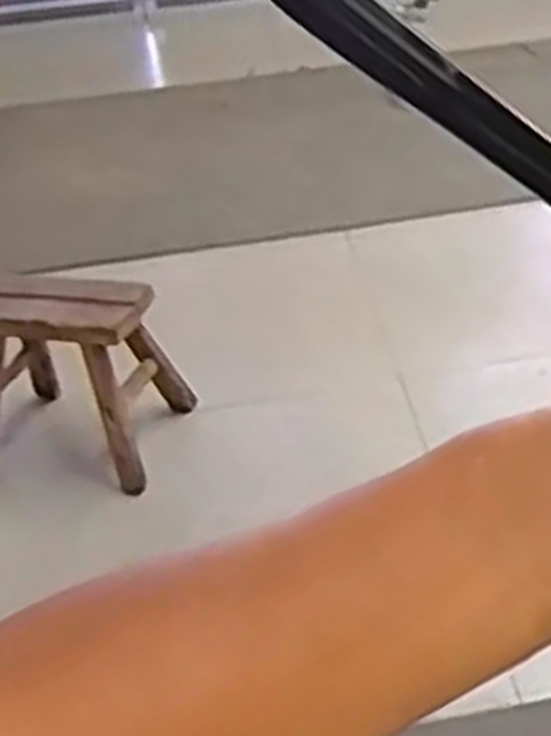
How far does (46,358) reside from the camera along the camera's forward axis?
197.1 centimetres

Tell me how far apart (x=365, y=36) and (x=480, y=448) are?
12.98 inches

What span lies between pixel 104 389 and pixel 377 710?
55.47 inches

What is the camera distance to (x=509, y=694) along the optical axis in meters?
1.293

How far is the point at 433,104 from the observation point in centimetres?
61.7

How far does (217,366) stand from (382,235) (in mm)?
494

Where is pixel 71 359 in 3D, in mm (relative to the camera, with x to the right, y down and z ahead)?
(-356, -11, 2076)

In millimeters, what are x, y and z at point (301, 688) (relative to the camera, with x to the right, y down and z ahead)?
(7, 93, 325)

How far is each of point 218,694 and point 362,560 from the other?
0.188ft

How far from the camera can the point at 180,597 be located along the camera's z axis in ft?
1.088

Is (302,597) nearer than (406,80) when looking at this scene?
Yes

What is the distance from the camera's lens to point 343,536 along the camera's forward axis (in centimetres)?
32.8

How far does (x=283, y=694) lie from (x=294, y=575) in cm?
3.5

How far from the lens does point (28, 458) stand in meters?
1.980

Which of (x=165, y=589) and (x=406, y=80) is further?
(x=406, y=80)

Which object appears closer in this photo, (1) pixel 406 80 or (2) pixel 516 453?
(2) pixel 516 453

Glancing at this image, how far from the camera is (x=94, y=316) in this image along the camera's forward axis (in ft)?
5.571

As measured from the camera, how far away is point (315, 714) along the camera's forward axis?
327 mm

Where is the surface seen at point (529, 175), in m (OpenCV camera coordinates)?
(0.147, -0.111, 0.646)

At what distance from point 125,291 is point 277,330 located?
0.455 meters

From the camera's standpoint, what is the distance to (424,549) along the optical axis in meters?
0.322
